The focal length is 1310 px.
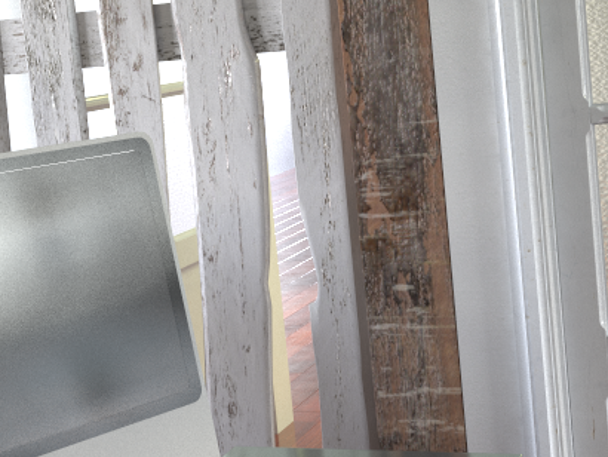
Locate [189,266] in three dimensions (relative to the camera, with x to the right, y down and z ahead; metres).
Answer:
(-0.35, 0.11, 4.01)

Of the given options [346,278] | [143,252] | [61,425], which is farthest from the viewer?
[346,278]

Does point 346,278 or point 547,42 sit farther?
point 346,278

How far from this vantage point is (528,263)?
7.94 feet

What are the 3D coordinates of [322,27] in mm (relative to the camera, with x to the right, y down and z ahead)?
(36, -394, 2558)

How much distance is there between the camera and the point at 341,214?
2.61 meters

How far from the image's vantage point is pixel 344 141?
2.59 m

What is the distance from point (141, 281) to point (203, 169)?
1171mm

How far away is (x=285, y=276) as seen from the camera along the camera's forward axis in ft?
23.0

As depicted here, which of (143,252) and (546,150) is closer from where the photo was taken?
(143,252)

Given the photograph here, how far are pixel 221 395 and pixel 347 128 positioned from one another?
64 centimetres

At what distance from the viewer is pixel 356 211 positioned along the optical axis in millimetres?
2613

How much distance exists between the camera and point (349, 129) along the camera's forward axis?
2.59m

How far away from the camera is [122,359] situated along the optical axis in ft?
5.00

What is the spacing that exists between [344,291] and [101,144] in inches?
46.0

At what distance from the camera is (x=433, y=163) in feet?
8.13

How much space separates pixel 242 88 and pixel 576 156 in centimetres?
69

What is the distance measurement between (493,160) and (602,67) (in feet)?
0.87

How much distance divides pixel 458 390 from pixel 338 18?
76 cm

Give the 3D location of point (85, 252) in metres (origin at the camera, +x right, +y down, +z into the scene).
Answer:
(-0.25, 0.03, 1.51)

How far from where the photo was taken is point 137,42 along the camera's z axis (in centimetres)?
271

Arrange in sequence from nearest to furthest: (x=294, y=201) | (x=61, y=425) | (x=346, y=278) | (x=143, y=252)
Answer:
1. (x=61, y=425)
2. (x=143, y=252)
3. (x=346, y=278)
4. (x=294, y=201)

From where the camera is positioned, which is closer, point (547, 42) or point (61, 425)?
point (61, 425)
